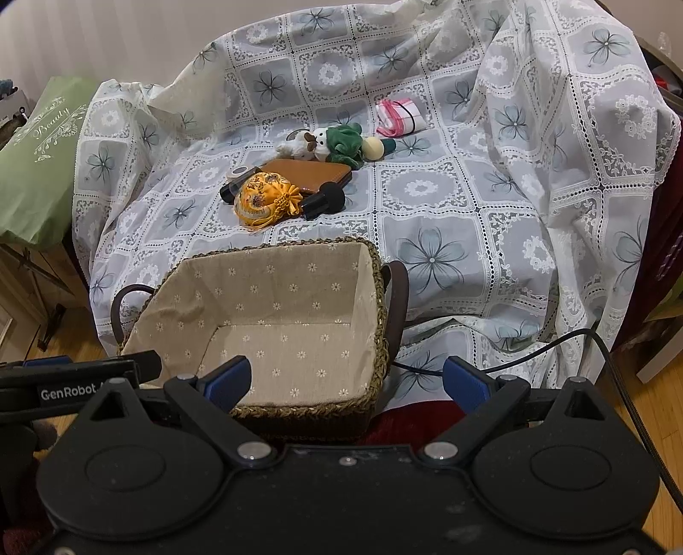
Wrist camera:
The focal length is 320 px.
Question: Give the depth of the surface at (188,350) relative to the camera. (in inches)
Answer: Around 12.1in

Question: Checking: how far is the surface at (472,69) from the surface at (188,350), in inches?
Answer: Around 24.6in

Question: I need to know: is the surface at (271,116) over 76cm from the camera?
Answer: No

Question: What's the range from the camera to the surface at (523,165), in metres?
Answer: Around 0.365m

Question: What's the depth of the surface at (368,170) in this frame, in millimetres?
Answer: Around 441mm

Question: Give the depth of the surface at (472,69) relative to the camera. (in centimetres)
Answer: Around 45.4cm

